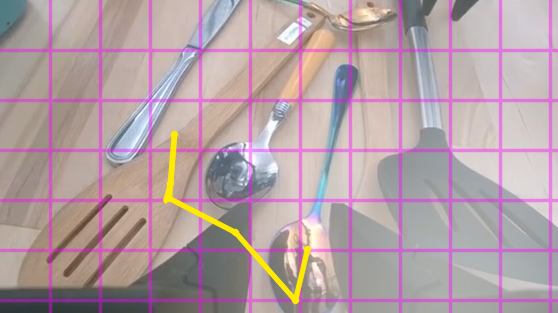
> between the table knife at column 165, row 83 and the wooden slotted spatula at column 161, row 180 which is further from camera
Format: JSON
{"result": "table knife"}
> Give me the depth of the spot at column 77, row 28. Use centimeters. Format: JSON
{"result_cm": 26.0}
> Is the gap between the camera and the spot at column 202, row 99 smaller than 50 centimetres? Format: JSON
{"result": true}
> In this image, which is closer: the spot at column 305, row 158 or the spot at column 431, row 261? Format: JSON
{"result": "spot at column 431, row 261"}
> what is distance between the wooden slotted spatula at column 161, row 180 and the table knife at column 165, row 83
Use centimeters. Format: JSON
{"result_cm": 8.1}
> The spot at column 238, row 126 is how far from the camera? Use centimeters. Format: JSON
{"result_cm": 23.9}
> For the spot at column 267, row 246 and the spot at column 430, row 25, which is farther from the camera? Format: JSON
{"result": "spot at column 430, row 25"}
